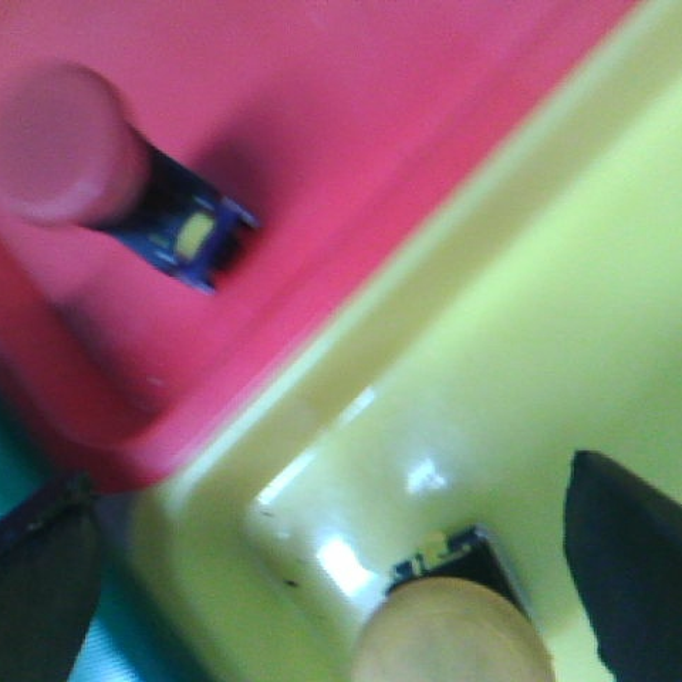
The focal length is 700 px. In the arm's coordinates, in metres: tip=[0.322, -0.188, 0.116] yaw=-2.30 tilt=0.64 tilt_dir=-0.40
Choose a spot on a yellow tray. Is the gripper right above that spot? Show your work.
Yellow tray: pixel (588, 301)
Where the gripper would land: (416, 505)
Error right in the image ≈ 0.053 m
Error up in the image ≈ 0.057 m
Image right, in the arm's axes = (cos(yaw), sin(yaw)) = (cos(-2.30), sin(-2.30)) = (-0.666, -0.746)
Image up, in the arm's axes = (-sin(yaw), cos(yaw)) = (0.746, -0.666)
Move = error right · image right + error up · image up = 0.053 · (-0.666, -0.746) + 0.057 · (0.746, -0.666) = (0.007, -0.077) m
Target = tip + move = (0.322, -0.188) + (0.007, -0.077) = (0.329, -0.265) m
Distance to move = √(0.007² + (-0.077)²) = 0.077 m
Lined up (within 0.02 m)? 0.077 ≥ 0.02, so no
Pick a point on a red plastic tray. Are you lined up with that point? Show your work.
Red plastic tray: pixel (336, 114)
Where the gripper would land: (416, 505)
Error right in the image ≈ -0.019 m
Error up in the image ≈ 0.125 m
Image right, in the arm's axes = (cos(yaw), sin(yaw)) = (cos(-2.30), sin(-2.30)) = (-0.666, -0.746)
Image up, in the arm's axes = (-sin(yaw), cos(yaw)) = (0.746, -0.666)
Move = error right · image right + error up · image up = -0.019 · (-0.666, -0.746) + 0.125 · (0.746, -0.666) = (0.106, -0.069) m
Target = tip + move = (0.322, -0.188) + (0.106, -0.069) = (0.428, -0.257) m
Distance to move = √(0.106² + (-0.069)²) = 0.126 m
Lined up (within 0.02 m)? 0.126 ≥ 0.02, so no
